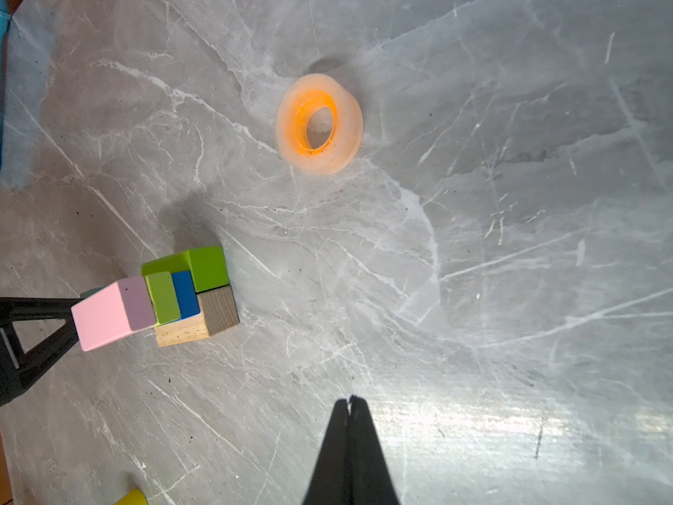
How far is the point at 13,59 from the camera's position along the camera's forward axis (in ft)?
1.261

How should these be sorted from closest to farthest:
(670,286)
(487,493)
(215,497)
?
(670,286) → (487,493) → (215,497)

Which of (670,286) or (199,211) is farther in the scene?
(199,211)

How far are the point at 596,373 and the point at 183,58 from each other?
0.333 m

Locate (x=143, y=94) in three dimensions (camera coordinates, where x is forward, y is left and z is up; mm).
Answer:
(273, 171, 132)

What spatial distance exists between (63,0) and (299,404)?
0.443 meters

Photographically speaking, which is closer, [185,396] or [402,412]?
[402,412]

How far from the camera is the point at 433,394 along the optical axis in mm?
176

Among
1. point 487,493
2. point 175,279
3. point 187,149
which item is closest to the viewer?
point 487,493

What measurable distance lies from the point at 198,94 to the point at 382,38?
0.154m

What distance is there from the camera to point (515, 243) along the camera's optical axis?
0.148 meters

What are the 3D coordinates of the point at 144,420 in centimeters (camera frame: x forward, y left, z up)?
(32.1, 19.2, -15.7)

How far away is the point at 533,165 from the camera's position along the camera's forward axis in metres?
0.141

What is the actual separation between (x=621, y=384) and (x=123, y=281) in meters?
0.261

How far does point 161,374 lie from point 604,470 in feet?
1.092

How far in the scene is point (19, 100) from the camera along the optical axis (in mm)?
386

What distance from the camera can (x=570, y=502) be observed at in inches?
5.85

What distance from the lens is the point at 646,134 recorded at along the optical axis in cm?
12.0

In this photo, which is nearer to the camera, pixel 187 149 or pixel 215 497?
pixel 187 149

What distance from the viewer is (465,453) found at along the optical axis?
171 mm

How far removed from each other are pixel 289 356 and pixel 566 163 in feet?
0.653

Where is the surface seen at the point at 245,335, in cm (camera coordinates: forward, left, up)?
(24.2, 7.0, -6.0)

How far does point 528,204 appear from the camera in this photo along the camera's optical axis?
14.3 cm
